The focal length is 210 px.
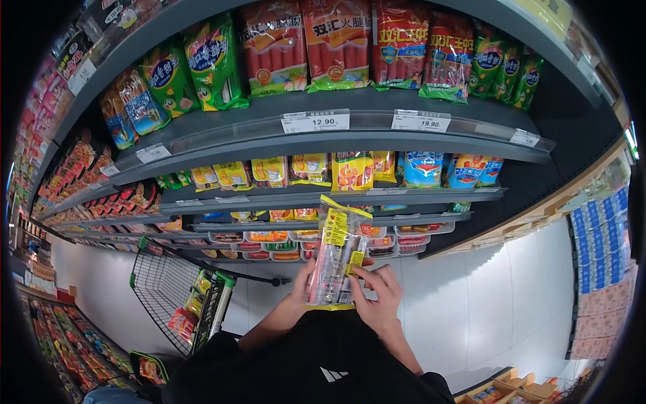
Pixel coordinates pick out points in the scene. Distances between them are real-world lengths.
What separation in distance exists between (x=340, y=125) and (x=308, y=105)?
10.3cm

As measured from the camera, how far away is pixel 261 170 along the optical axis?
51.5 cm

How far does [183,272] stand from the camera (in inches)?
42.46

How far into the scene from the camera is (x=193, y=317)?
2.530 ft

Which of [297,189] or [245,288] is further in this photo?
[245,288]

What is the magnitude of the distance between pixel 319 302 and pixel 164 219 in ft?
2.29

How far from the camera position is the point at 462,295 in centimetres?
131.1

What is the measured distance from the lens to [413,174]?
485 millimetres

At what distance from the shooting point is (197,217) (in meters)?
0.78

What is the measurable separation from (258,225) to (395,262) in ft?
3.79

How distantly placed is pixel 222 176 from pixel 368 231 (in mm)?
407

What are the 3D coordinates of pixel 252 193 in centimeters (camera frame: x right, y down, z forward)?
(-19.9, -4.9, 53.7)

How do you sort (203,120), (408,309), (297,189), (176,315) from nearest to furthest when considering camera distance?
1. (203,120)
2. (297,189)
3. (176,315)
4. (408,309)

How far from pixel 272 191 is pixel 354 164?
0.747 ft

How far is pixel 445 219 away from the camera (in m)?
0.71

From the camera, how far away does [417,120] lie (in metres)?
0.28

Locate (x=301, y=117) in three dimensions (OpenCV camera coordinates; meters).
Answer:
(-0.036, -0.136, 0.278)

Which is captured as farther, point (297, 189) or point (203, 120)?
point (297, 189)

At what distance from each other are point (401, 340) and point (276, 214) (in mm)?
559

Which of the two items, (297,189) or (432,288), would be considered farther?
(432,288)

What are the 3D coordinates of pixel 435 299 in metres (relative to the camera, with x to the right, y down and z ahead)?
(0.832, 0.670, 1.333)

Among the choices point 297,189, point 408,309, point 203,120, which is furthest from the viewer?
point 408,309

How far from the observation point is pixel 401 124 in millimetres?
288
